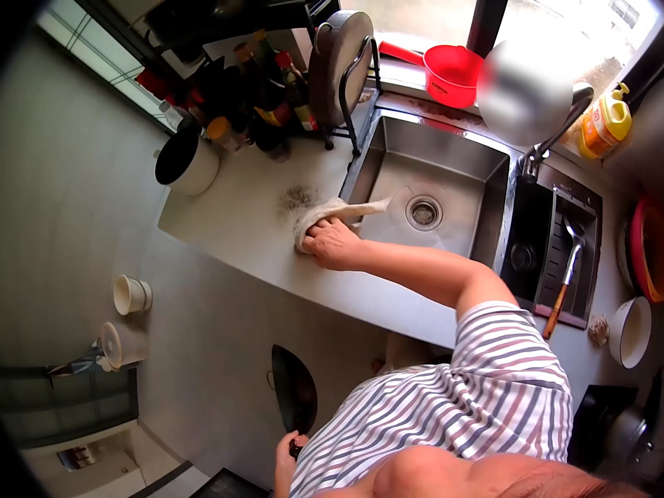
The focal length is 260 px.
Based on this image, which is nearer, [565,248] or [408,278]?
[408,278]

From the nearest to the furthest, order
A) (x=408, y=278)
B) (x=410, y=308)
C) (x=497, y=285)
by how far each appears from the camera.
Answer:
(x=497, y=285)
(x=408, y=278)
(x=410, y=308)

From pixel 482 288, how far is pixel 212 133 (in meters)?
0.72

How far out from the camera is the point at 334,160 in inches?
23.77

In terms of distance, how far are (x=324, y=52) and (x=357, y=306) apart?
0.48 m

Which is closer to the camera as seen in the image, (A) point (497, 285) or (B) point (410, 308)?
(A) point (497, 285)

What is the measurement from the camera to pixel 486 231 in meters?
0.59

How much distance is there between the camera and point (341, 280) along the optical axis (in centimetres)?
52.7

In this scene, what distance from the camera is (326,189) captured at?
59.3 cm

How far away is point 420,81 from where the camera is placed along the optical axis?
551 mm

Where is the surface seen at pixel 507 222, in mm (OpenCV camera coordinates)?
(407, -63, 493)

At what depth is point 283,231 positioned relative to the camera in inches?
23.47

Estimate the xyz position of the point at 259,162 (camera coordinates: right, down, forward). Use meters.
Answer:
(-0.198, -0.232, 0.641)

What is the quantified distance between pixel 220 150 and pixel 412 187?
0.60 m

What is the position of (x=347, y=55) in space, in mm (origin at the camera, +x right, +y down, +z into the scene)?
(20, -367, 379)

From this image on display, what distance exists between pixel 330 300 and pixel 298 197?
0.25 meters

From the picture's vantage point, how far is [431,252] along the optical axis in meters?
0.39

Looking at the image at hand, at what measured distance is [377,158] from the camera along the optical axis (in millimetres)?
714

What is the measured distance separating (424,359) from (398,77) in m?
0.77

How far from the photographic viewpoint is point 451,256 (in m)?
0.37

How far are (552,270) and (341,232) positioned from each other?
0.58 m

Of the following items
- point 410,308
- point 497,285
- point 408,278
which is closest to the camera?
point 497,285
